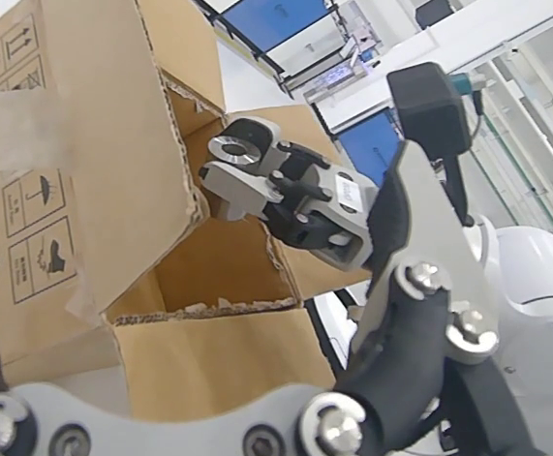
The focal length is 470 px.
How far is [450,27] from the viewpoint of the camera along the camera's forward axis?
636.5 cm

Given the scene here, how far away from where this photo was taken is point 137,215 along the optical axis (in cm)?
16.6

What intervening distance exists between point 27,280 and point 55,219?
38mm

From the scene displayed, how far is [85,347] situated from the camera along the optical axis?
0.776 feet

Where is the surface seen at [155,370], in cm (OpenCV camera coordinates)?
(-6.1, 7.2, 24.6)

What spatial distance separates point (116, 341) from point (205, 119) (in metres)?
0.356

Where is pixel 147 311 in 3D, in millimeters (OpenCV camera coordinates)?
(-137, 91, 510)

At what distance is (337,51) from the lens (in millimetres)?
5867

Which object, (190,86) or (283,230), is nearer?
(283,230)

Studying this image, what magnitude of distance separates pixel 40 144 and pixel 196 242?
1.018 feet

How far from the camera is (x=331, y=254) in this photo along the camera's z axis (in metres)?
0.335

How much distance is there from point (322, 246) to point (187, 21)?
316mm

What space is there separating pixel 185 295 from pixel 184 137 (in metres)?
0.184

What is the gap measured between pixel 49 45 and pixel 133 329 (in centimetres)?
16.9

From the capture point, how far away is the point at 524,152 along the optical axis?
7520mm

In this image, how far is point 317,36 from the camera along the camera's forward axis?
5.335m

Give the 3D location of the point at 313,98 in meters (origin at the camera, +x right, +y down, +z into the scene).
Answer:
(0.568, -1.876, 6.834)

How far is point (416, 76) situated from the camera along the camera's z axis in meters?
0.286

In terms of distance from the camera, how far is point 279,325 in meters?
0.417
